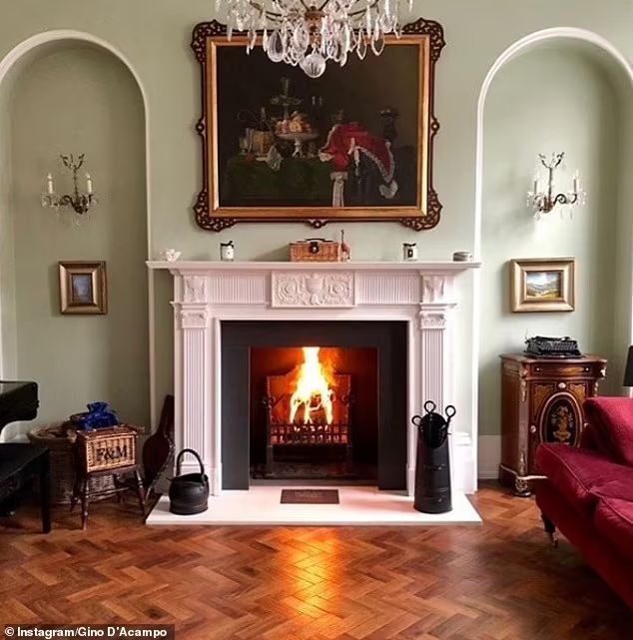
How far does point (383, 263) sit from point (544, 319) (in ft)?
4.28

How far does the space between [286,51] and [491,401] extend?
2.81 m

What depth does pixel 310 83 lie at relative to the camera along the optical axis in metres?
4.32

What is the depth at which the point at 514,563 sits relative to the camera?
3336 millimetres

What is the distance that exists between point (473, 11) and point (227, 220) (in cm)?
205

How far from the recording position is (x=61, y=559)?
3389 millimetres

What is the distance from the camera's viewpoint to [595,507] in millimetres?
2809

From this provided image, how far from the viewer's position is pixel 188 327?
4277 mm

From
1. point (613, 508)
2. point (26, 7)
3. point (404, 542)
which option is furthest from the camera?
point (26, 7)

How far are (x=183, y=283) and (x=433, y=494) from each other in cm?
199

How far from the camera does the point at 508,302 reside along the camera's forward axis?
15.4 ft

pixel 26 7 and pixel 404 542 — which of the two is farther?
pixel 26 7

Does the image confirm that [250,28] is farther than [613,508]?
Yes

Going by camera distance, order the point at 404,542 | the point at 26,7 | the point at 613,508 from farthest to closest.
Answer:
the point at 26,7
the point at 404,542
the point at 613,508

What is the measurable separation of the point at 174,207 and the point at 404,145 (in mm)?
1529

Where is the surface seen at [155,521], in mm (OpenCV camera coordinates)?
(-923, 1155, 3879)

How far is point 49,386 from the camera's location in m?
4.64

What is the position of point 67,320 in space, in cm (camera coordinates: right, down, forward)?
(-170, 0, 461)

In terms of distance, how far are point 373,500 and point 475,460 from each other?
2.51ft

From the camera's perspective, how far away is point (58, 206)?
4.53 metres

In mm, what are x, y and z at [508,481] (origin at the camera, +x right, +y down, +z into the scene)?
(1280, 1077, 4512)

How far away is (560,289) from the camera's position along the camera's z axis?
465 centimetres

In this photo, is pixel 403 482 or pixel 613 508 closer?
pixel 613 508
